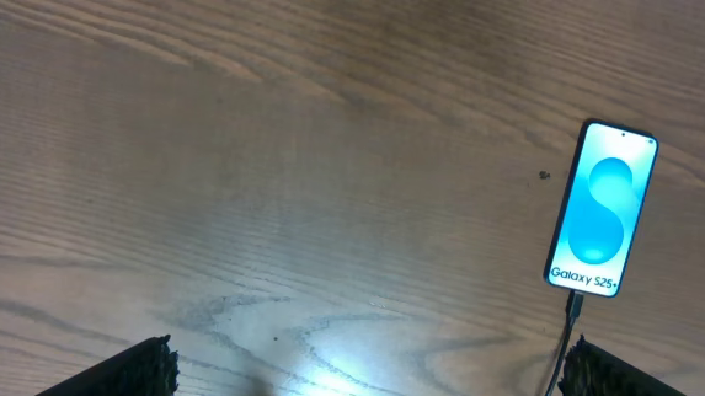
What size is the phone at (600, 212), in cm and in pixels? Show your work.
True size ≈ 16.0 cm
Opposite edges: (579, 291), (623, 127)
Size in the image = √((623 - 579)² + (291 - 127)²) = 170 px
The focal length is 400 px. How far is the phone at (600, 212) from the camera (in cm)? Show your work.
Depth = focal length · true size / size in the image = 400 · 16.0 / 170 = 37.6 cm
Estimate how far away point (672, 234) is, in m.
0.394
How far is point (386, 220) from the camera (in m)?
0.367
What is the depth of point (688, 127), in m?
0.386
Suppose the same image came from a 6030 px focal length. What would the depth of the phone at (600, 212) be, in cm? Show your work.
Depth = focal length · true size / size in the image = 6030 · 16.0 / 170 = 567.5 cm
